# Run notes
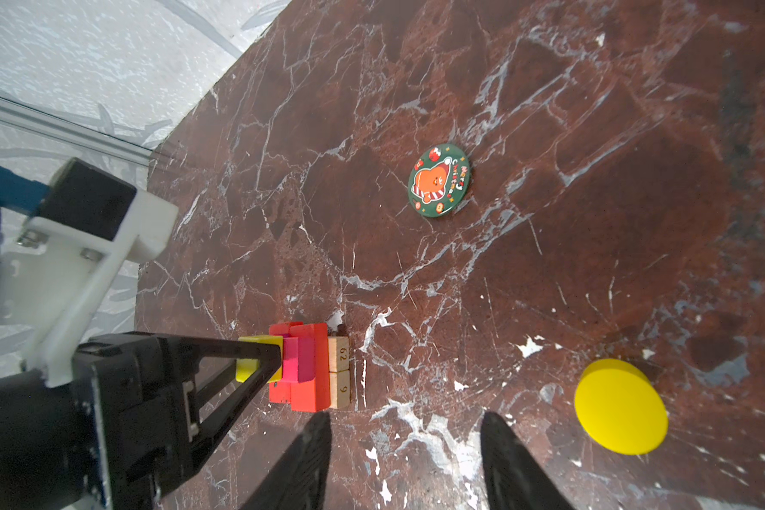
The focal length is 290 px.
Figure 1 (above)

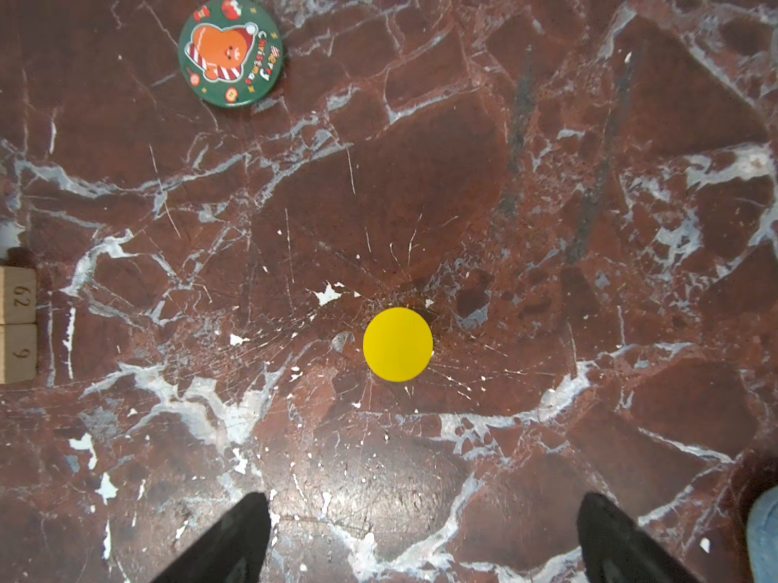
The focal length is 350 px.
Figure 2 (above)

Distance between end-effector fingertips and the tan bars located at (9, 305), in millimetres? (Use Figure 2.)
about 203 mm
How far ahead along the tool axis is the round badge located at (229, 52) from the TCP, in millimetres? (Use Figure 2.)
about 137 mm
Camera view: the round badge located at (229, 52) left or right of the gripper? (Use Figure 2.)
left
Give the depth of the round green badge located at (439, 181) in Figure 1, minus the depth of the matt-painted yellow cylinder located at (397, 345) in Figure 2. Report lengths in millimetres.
51 mm
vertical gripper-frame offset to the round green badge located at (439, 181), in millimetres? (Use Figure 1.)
up: 43 mm
